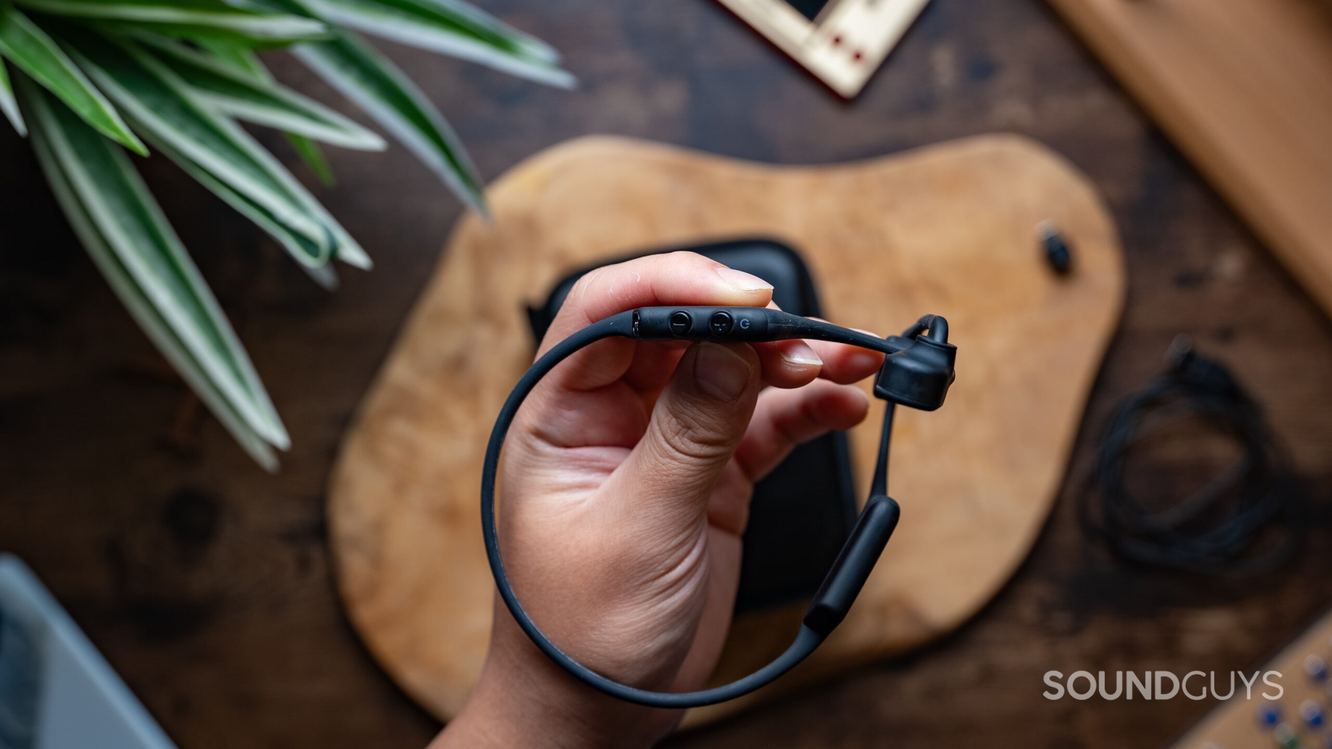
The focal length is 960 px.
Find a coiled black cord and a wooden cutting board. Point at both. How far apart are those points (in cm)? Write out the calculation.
Coiled black cord: pixel (1220, 506), depth: about 45.1 cm
Wooden cutting board: pixel (857, 275), depth: about 42.5 cm
Gap in the image plane: about 20.5 cm
Depth gap = 45.1 - 42.5 = 2.6 cm
Straight-line distance = sqrt(gap in the image plane^2 + depth gap^2) = sqrt(20.5^2 + 2.6^2) = 20.7 cm
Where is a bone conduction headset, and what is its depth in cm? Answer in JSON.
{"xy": [873, 527], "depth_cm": 25.2}
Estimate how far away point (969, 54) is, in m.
0.463
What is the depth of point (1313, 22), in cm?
43.4
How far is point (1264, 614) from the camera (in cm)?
44.6
